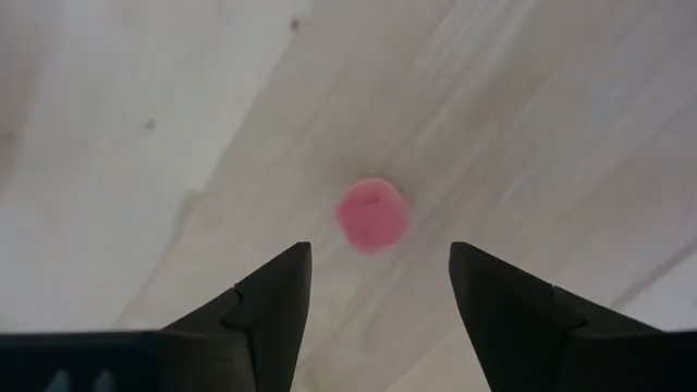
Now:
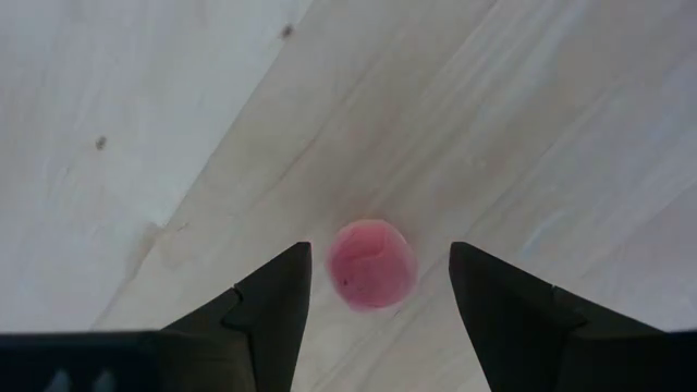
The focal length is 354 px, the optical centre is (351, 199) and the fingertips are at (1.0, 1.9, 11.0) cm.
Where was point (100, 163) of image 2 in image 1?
[149, 141]
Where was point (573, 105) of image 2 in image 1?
[537, 77]
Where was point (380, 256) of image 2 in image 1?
[381, 211]
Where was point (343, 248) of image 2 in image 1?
[349, 205]
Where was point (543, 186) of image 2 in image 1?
[515, 146]
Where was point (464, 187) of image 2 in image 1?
[448, 148]
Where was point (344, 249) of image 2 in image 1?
[350, 206]
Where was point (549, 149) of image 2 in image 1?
[518, 115]
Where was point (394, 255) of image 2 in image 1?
[393, 209]
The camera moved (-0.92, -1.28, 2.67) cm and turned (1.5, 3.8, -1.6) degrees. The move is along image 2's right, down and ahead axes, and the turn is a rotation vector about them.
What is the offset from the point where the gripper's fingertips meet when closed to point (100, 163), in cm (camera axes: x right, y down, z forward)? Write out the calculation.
Match in image 1: (149, 141)
Lens distortion: small
Without the rotation = (149, 141) rotated by (-1.5, -3.8, 1.6) degrees = (119, 142)
Disparity in y = 142 - 163 = -21 px
Pixels from centre = 142 - 199 = -57 px
Depth = (focal length * move down - pixels from centre * move ahead) / disparity = (354 * (-1.28) - (-57) * 2.67) / (-21) = (-453.12 - (-152.19)) / (-21) = -300.93 / (-21) = 14.3 cm
Right of the camera ≈ -10.3 cm
Down from the camera ≈ -1.5 cm
From the fingertips = (right, down, depth) - fingertips = (-10.3, -1.5, 14.3) - (1.0, 1.9, 11.0) = (-11.3, -3.4, 3.3) cm
Between the fingers? no
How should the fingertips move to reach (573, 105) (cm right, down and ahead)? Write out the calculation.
Match in image 1: (537, 77)
Lens distortion: small
Without the rotation = (537, 77) rotated by (-1.5, -3.8, 1.6) degrees = (510, 96)
Disparity in x = 510 - 573 = -63 px
Pixels from centre = 510 - 351 = 159 px
Depth = (focal length * move right - pixels from centre * move ahead) / disparity = (354 * (-0.92) - 159 * 2.67) / (-63) = (-325.68 - 424.53) / (-63) = -750.21 / (-63) = 11.9 cm
Right of the camera = (x - centre x) * depth / focal length = (573 - 351) * 11.9 / 354 = 7.5 cm
Down from the camera = (y - centre y) * depth / focal length = (105 - 199) * 11.9 / 354 = -3.2 cm
From the fingertips = (right, down, depth) - fingertips = (7.5, -3.2, 11.9) - (1.0, 1.9, 11.0) = (6.5, -5.1, 0.9) cm
Between the fingers? no
